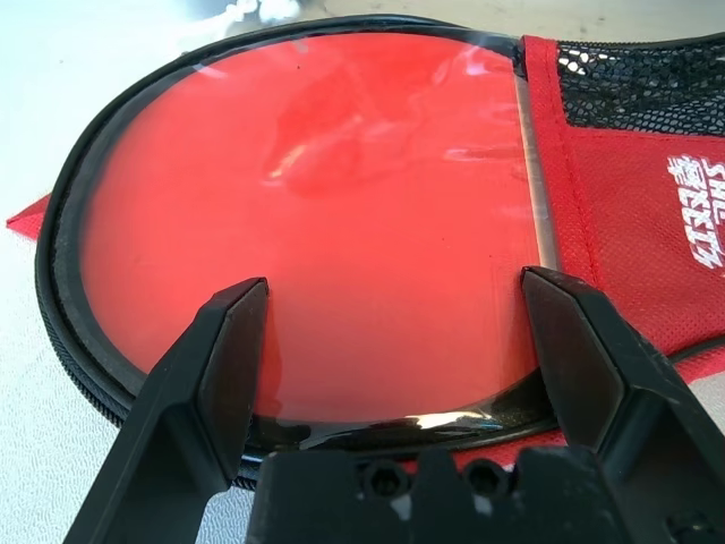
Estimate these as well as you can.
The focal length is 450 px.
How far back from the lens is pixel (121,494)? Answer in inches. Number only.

2.4

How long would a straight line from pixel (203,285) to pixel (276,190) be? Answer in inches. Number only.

1.6

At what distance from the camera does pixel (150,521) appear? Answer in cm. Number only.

6.7

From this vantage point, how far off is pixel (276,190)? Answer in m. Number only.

0.148

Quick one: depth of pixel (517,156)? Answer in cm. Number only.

14.6

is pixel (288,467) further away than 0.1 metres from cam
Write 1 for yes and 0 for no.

0

